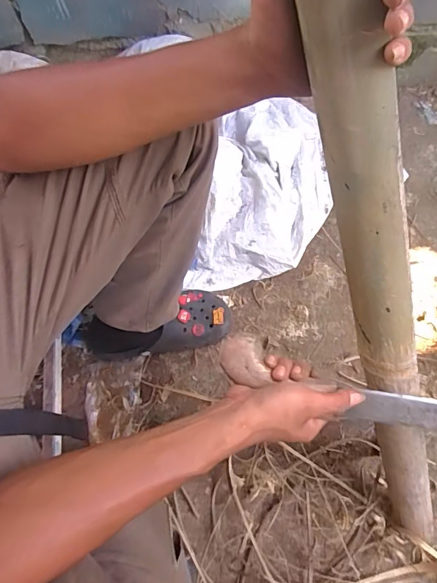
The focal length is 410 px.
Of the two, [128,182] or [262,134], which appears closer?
[128,182]

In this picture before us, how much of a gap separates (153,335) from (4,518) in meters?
0.366

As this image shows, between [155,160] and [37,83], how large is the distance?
0.113 metres

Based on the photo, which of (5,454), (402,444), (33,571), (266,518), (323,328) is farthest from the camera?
(323,328)

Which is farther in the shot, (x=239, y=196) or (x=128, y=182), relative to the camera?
(x=239, y=196)

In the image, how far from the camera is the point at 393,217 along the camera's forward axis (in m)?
0.297

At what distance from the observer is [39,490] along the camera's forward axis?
1.180 ft

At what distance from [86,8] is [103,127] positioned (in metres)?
0.703

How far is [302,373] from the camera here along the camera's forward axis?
0.438 metres

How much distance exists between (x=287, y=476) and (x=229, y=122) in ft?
2.253

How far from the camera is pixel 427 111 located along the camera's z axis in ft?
3.147

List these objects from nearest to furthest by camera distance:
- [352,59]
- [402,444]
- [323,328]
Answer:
[352,59]
[402,444]
[323,328]

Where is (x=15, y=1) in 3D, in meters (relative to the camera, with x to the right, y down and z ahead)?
(-0.417, -0.600, 0.792)

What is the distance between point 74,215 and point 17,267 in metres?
0.078

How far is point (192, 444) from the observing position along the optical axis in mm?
393

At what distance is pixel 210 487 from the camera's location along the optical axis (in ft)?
2.333

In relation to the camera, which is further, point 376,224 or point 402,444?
point 402,444

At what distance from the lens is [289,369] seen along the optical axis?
43.8 centimetres

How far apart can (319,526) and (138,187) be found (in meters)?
0.594

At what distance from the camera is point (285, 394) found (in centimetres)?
41.2

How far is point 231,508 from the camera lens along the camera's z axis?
2.274 feet

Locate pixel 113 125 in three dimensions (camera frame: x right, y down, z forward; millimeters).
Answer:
(-84, -135, 318)

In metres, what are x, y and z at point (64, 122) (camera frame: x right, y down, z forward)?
(-0.124, -0.140, 0.323)
